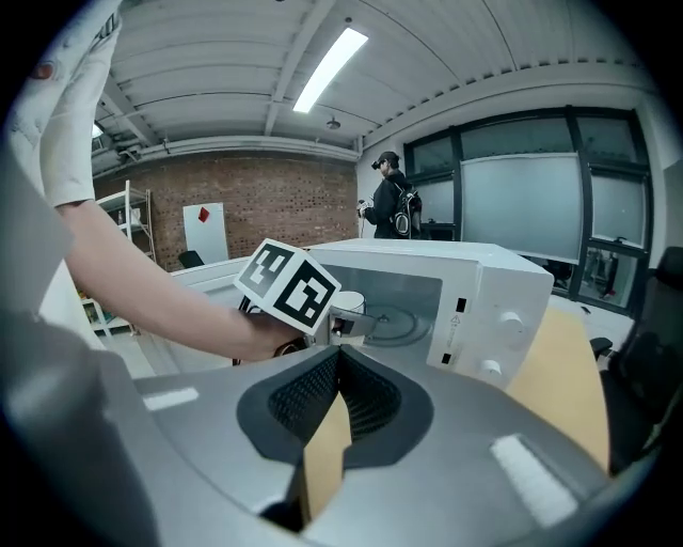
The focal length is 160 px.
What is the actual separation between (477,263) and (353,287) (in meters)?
0.42

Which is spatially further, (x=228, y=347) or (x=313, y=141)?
(x=313, y=141)

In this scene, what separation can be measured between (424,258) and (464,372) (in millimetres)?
189

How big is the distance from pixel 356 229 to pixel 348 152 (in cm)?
166.0

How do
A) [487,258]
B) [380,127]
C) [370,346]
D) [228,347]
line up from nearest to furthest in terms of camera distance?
[228,347]
[487,258]
[370,346]
[380,127]

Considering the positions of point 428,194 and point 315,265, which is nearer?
point 315,265

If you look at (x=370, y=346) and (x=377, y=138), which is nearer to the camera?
(x=370, y=346)

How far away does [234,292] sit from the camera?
0.857 ft

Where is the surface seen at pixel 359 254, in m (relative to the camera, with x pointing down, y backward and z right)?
(-0.029, -0.288, 0.029)

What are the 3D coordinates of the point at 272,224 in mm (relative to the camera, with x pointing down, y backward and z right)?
(-823, -2710, -1263)

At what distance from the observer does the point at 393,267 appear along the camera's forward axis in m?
0.26

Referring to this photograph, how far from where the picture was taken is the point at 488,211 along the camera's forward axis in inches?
64.38

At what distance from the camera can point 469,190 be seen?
1791 millimetres

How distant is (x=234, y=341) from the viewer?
0.14 m

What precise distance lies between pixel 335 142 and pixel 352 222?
1.76m

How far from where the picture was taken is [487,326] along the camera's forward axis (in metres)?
0.16

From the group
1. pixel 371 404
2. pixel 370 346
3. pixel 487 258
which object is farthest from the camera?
pixel 370 346

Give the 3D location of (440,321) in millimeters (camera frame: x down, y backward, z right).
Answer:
(80, -228, 155)

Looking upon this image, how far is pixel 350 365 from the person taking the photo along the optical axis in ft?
0.30

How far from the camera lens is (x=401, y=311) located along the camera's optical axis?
468mm

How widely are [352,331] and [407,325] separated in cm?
23.6

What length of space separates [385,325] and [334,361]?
1.132 feet

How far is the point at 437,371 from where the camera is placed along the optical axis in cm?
23.2
